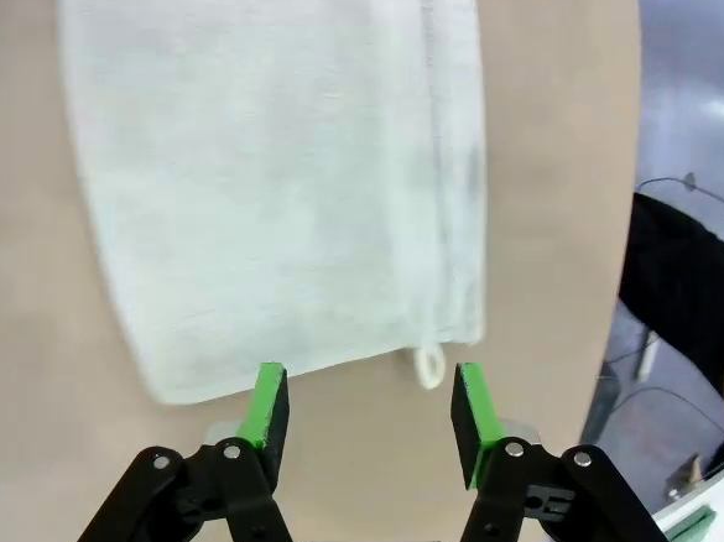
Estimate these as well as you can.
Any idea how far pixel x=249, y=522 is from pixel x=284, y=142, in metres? I get 0.156 m.
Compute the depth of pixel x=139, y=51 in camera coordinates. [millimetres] Depth: 161 mm.
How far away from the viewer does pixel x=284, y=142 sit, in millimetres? It's 192 mm away.
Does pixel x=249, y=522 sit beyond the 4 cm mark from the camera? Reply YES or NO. YES
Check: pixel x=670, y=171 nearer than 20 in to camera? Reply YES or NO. NO
